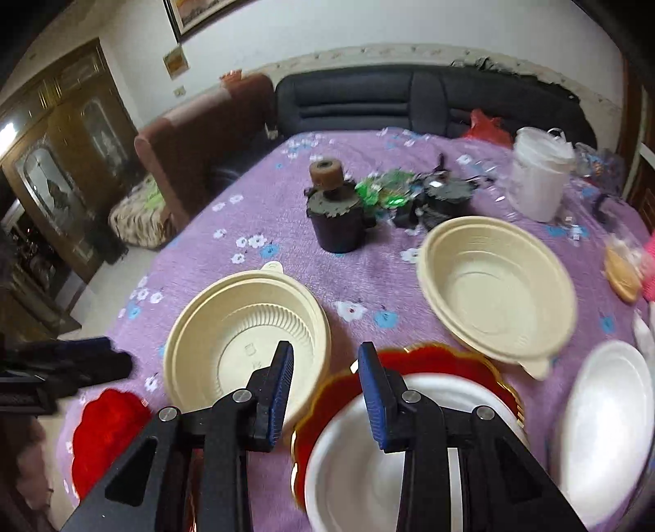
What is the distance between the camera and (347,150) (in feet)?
1.387

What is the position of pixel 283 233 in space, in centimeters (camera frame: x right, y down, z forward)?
(-5.2, -6.3, 31.4)

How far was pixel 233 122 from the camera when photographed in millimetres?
1165

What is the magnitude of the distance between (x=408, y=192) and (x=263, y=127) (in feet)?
4.902

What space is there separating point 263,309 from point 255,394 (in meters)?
0.155

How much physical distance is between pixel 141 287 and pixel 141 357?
0.120 metres

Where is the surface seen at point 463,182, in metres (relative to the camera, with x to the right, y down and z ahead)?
(0.151, -0.108, 0.227)

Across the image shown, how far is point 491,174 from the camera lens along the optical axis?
301 mm

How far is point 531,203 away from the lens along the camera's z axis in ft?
0.741

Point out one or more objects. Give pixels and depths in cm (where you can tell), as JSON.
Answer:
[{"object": "white lidded tub", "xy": [540, 172]}, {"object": "brown spool", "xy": [326, 179], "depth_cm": 22.8}, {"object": "white bowl", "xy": [369, 471], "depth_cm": 13.5}]

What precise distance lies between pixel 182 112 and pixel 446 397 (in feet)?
4.679

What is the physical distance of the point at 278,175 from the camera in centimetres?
41.2

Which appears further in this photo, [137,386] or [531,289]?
[137,386]

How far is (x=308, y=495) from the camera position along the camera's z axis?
0.104 meters

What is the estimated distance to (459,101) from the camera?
813 millimetres

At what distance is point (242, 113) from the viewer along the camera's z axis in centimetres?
119.0

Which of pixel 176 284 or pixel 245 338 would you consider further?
pixel 176 284

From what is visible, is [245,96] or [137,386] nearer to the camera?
[137,386]
